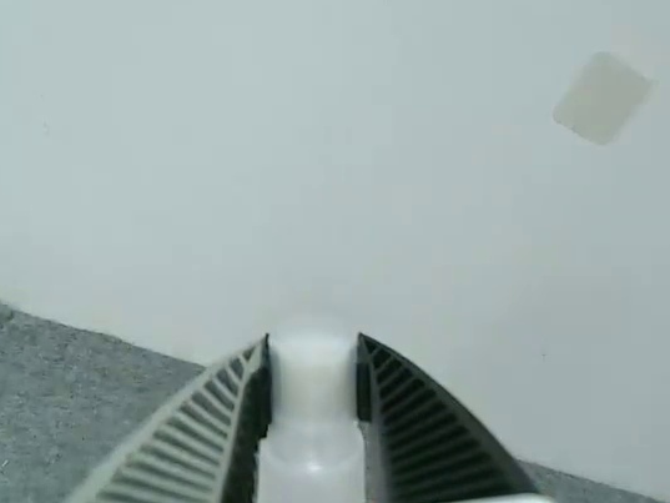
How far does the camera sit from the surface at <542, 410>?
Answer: About 0.625 meters from the camera.
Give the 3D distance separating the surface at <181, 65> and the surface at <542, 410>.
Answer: Around 0.513 meters.
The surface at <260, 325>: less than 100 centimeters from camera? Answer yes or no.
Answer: Yes
